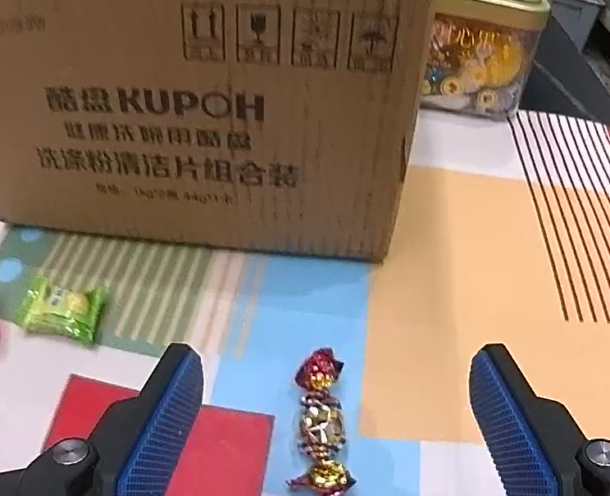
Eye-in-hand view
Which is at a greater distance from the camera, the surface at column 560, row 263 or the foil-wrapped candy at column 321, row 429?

The surface at column 560, row 263

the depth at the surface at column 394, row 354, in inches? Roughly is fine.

9 in

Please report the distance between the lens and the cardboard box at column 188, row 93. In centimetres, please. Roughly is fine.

20 cm

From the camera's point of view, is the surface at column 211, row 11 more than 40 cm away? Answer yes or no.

No

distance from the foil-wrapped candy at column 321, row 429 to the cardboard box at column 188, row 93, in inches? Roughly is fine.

6 in

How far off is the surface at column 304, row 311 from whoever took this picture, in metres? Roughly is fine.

0.25 m

